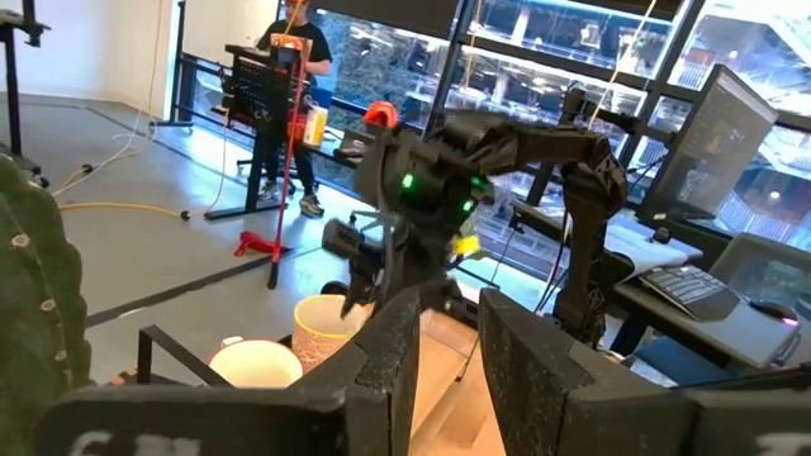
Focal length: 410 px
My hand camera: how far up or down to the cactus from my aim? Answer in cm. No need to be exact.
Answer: Down by 4 centimetres
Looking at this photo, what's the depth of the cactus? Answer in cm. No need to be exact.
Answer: 18 centimetres
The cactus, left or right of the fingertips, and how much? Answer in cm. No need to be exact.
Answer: Left by 17 centimetres
